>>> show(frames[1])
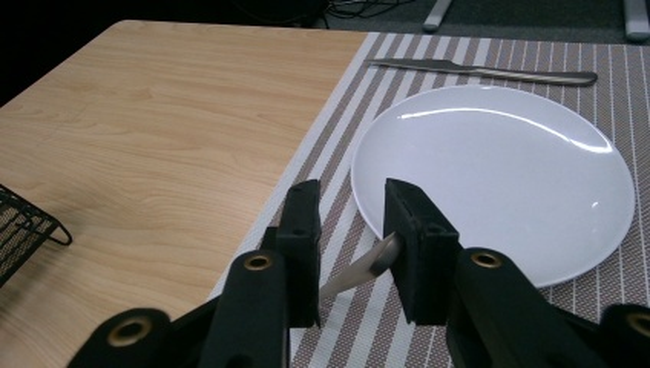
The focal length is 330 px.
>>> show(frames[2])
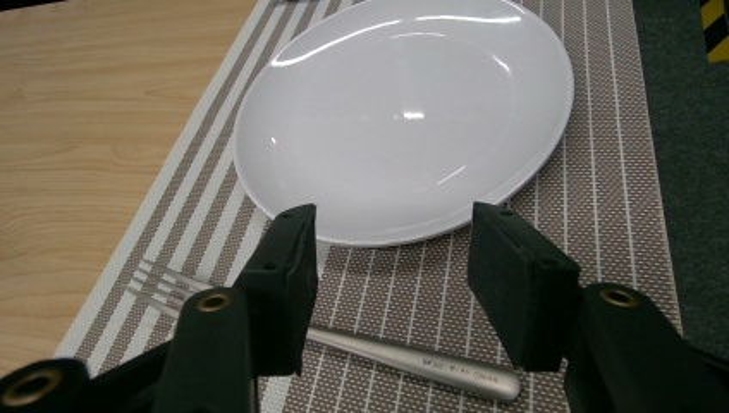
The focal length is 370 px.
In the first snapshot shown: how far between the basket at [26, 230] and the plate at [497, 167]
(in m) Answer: 0.441 m.
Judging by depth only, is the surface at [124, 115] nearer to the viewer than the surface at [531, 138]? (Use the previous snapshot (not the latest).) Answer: No.
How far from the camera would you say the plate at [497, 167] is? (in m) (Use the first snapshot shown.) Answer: 0.279 m.
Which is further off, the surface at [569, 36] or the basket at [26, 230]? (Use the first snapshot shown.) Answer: The surface at [569, 36].
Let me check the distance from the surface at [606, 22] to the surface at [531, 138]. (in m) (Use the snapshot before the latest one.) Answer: 1.669 m.
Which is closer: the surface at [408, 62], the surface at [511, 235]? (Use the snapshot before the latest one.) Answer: The surface at [511, 235].
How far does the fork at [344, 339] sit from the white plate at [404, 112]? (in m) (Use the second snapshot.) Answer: 0.141 m.
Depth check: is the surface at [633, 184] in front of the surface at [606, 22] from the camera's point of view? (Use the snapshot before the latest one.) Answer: Yes.
